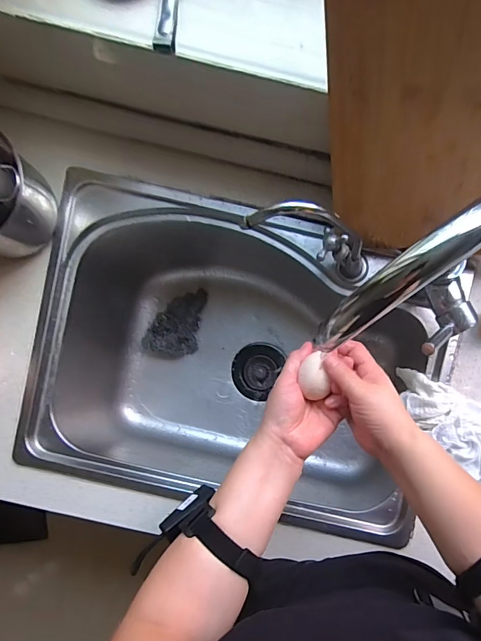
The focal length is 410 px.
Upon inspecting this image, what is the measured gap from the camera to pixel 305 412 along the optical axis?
43.1 centimetres

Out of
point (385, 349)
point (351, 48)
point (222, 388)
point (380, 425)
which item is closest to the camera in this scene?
point (380, 425)

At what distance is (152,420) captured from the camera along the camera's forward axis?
79.8cm

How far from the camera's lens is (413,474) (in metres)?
0.347

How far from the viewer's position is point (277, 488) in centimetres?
39.0

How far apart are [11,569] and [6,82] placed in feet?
5.211

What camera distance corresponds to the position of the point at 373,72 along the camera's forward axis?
0.424m

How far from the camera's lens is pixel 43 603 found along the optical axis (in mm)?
1513

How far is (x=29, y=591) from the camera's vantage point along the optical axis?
1510mm

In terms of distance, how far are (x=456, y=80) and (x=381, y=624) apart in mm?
483

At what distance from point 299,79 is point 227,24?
8.7 centimetres

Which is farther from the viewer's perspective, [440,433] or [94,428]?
[94,428]

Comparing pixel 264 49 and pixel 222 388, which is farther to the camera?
pixel 222 388

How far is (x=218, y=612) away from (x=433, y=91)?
1.726ft

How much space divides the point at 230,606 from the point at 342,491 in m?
0.327

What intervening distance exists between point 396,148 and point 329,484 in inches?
19.66

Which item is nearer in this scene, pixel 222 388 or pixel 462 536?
pixel 462 536

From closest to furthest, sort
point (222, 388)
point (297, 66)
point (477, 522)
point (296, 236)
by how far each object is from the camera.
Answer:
point (477, 522) → point (297, 66) → point (296, 236) → point (222, 388)

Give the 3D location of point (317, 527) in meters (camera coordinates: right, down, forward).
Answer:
(0.112, 0.304, 0.524)

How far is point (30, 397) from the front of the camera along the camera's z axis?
24.85 inches

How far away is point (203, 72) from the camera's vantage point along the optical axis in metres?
0.652

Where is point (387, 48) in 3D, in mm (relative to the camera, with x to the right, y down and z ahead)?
(138, -228, 407)

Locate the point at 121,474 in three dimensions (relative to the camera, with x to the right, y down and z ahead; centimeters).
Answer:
(-16.7, 23.6, 59.4)
